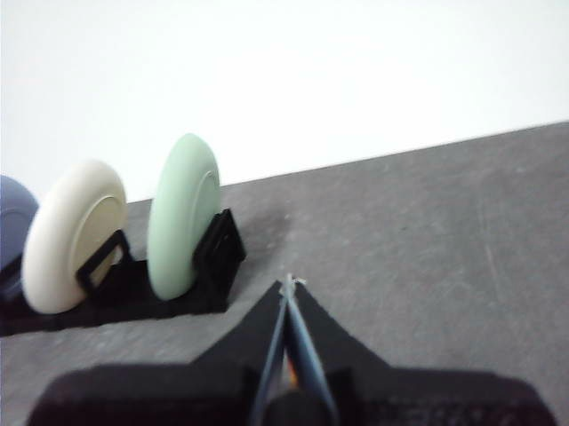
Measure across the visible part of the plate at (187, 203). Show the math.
Real size ≈ 17.5 cm
Edges: (158, 297), (205, 144)
Size in the image = √((205 − 158)² + (297 − 144)²) = 160 px
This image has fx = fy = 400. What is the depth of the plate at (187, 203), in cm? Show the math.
Depth = focal length × real size / size in the image = 400 × 17.5 / 160 = 43.8 cm
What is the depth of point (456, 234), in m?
0.489
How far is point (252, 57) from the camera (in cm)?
71.6
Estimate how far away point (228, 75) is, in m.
0.733
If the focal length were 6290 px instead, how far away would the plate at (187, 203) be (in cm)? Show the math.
Depth = focal length × real size / size in the image = 6290 × 17.5 / 160 = 688.0 cm
